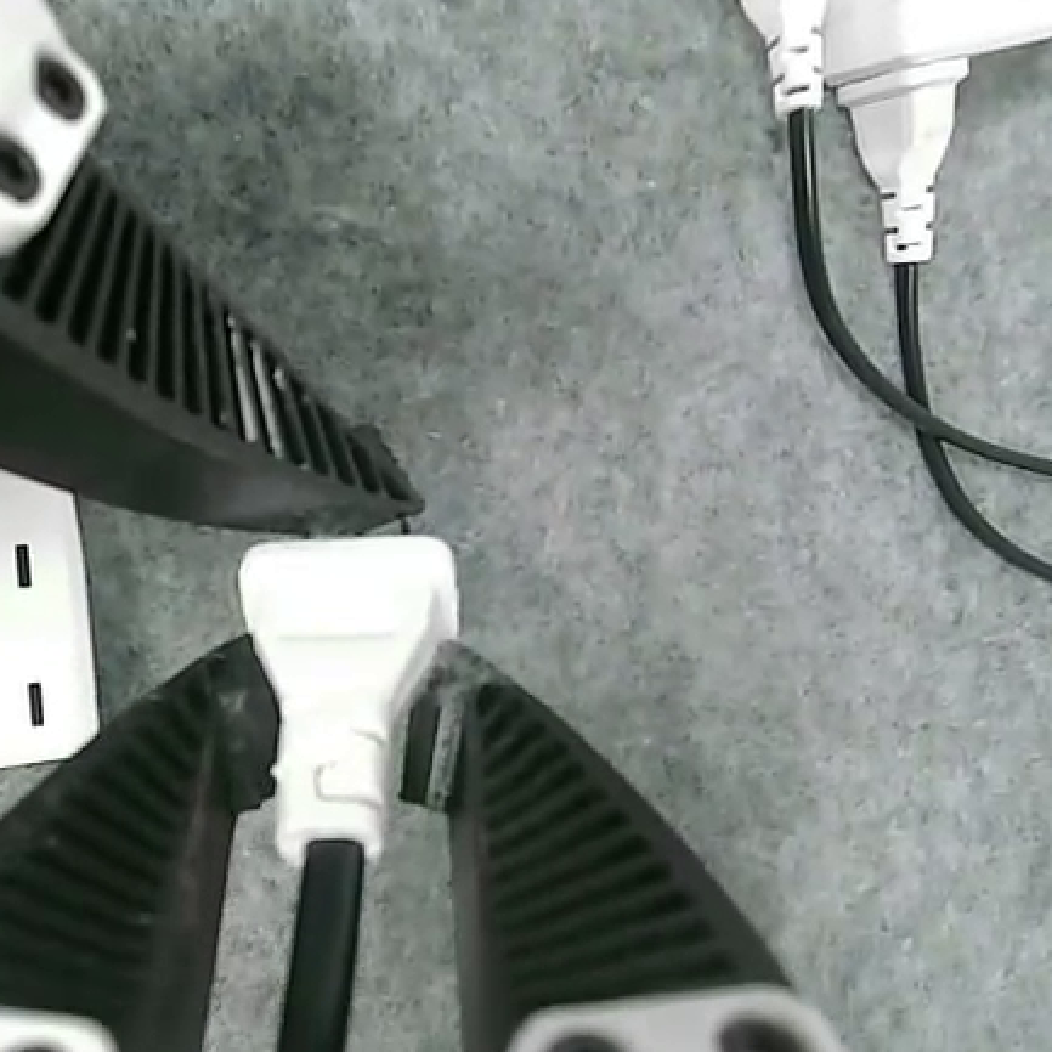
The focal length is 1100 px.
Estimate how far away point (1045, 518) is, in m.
0.259
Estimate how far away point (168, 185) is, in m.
0.210
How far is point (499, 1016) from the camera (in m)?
0.081
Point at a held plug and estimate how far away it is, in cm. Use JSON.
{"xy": [343, 635], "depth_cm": 12.3}
